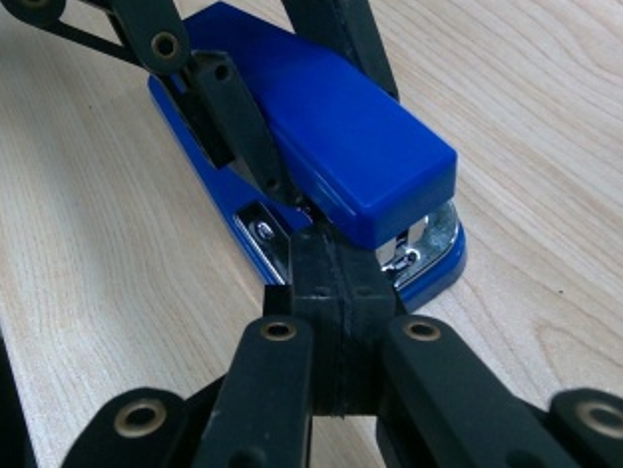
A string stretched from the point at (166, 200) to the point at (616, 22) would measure 18.6 centimetres.
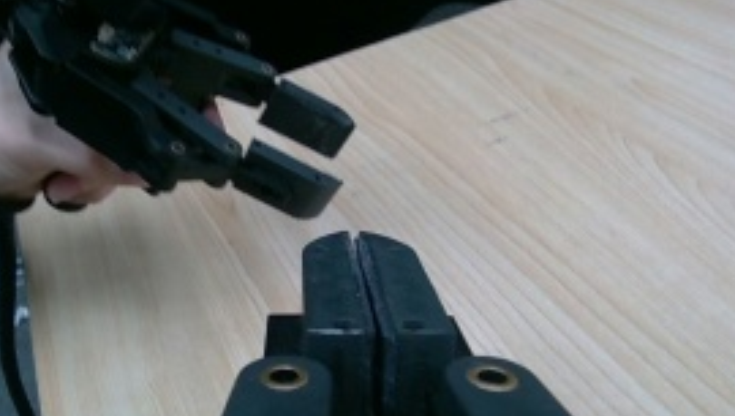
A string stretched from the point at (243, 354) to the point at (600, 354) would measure 15.9 centimetres.
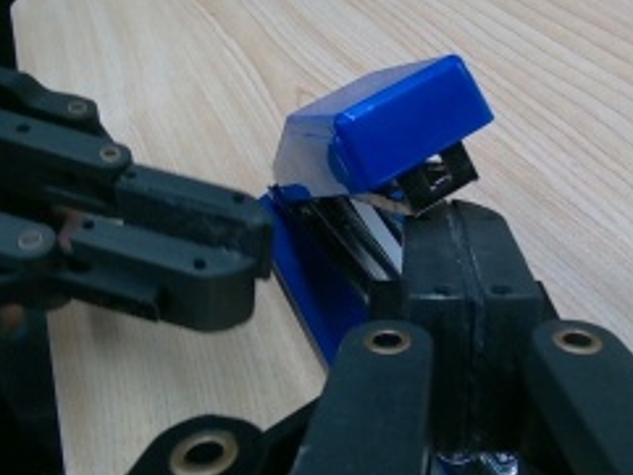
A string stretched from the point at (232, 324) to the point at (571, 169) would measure 13.1 centimetres.
